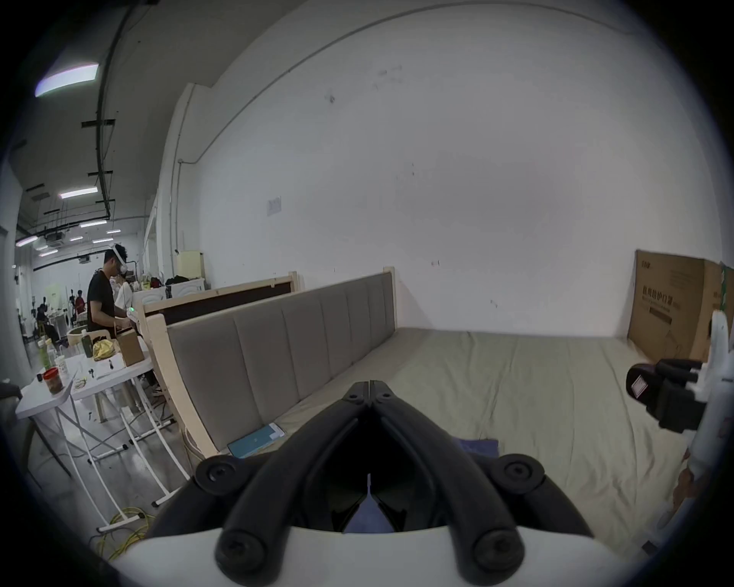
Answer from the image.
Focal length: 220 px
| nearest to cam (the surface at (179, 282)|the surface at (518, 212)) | the surface at (518, 212) |
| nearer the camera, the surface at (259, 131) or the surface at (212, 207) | the surface at (259, 131) |
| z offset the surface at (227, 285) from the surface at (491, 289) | 1.50 m |
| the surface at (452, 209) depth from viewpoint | 1.07 m |
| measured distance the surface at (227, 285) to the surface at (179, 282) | 0.96 m |
